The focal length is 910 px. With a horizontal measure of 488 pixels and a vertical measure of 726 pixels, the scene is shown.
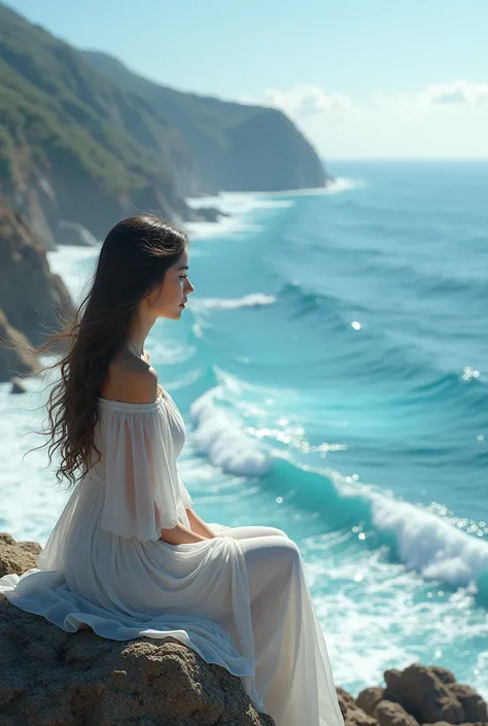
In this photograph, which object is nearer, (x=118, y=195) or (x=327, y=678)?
(x=327, y=678)

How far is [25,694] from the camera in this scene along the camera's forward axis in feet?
12.9

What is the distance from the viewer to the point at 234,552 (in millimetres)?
4324

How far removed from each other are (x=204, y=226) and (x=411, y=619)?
64388mm

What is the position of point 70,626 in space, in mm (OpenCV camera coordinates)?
(-819, 1245, 4281)

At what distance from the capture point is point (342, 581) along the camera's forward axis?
12422mm

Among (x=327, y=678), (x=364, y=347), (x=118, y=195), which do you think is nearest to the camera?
(x=327, y=678)

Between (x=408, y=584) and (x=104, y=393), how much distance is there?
9279mm

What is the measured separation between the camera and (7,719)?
3.82 metres

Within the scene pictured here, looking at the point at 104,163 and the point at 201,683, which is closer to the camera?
the point at 201,683

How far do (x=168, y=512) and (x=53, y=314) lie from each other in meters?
20.3

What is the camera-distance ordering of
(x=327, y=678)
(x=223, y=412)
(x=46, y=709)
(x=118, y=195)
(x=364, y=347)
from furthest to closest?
1. (x=118, y=195)
2. (x=364, y=347)
3. (x=223, y=412)
4. (x=327, y=678)
5. (x=46, y=709)

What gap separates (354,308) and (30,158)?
2861cm

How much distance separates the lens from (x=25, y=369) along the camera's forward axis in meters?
21.0

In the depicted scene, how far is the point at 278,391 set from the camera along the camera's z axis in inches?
906

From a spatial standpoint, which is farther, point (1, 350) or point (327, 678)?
point (1, 350)

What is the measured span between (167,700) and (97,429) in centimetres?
129

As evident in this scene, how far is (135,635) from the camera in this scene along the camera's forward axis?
13.6 ft

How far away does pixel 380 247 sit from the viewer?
57062 mm

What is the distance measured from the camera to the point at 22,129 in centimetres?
6106

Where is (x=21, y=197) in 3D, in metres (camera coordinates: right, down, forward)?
(-11.85, -8.82, 48.22)

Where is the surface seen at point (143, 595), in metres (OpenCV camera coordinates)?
(-0.48, 1.10, 4.30)

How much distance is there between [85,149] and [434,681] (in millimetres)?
64753
